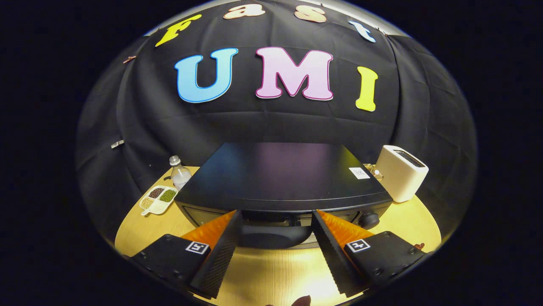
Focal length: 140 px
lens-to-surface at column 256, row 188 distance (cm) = 18.7
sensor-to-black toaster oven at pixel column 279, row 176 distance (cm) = 21.3
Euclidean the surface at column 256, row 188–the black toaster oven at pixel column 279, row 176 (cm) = 4.4
